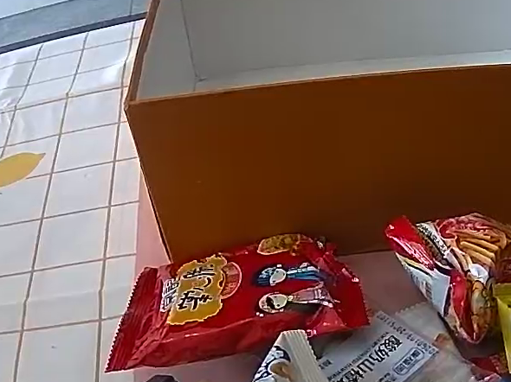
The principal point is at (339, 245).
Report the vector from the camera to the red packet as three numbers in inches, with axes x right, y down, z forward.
(-1.8, 1.2, 12.0)
